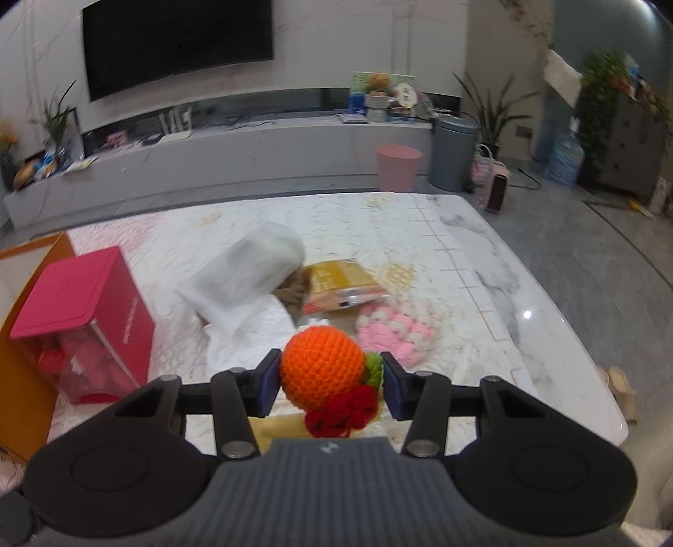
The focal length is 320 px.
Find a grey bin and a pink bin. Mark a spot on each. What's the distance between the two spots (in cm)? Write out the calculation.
Grey bin: pixel (454, 152), depth ≈ 143.9 cm
Pink bin: pixel (398, 166), depth ≈ 133.3 cm
Offset in the image plane ≈ 36.0 cm
Depth offset = 143.9 - 133.3 = 10.6 cm
Total distance = √(offset in the image plane² + depth offset²) = √(36.0² + 10.6²) = 37.5 cm
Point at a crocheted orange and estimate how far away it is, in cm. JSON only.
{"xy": [322, 374], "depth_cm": 10.9}
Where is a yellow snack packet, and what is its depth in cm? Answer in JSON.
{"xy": [340, 286], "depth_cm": 31.2}
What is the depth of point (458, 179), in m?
1.532
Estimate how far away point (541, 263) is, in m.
1.095
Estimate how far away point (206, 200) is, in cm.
149.6
